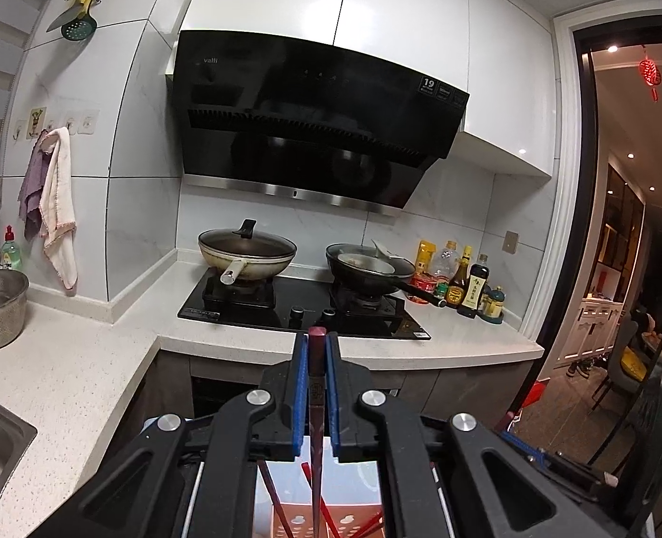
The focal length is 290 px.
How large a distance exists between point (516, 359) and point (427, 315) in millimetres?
405

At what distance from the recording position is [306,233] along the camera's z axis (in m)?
1.21

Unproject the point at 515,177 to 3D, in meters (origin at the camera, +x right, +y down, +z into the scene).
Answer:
(0.896, -0.434, 1.158)

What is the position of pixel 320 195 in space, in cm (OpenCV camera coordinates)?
(-3.8, -28.5, 111.0)

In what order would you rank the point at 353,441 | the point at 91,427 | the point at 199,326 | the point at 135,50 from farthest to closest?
the point at 199,326 → the point at 135,50 → the point at 91,427 → the point at 353,441

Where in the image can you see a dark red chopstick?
[316, 431]

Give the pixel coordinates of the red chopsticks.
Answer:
(359, 533)

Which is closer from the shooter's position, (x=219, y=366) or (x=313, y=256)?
(x=219, y=366)

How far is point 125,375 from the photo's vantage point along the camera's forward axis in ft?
1.43

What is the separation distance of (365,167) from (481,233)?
776mm

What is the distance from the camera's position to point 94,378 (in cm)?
39.0

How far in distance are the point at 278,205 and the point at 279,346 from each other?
0.64m

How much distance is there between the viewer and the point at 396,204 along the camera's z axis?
1.16m

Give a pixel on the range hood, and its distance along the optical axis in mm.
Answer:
(316, 122), 781 mm

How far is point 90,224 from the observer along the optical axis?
501mm

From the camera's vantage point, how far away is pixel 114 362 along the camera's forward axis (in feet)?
1.49

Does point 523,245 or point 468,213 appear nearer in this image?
point 523,245

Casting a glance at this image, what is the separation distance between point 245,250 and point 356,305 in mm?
416

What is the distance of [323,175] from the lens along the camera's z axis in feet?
3.44

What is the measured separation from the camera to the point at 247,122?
81.4cm
